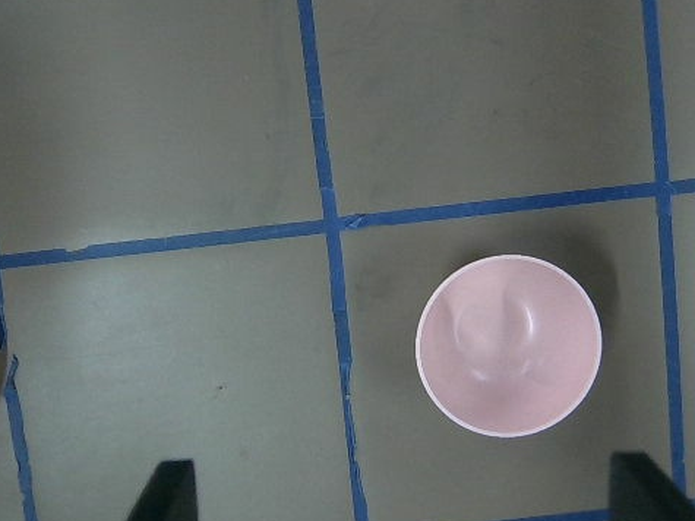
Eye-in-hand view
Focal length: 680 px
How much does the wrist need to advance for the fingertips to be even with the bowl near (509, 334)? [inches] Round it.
13 in
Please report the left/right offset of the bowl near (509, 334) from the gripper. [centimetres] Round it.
right 10 cm
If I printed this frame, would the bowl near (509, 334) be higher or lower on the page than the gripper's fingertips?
higher
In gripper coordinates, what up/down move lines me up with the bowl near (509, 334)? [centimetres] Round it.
down 5 cm
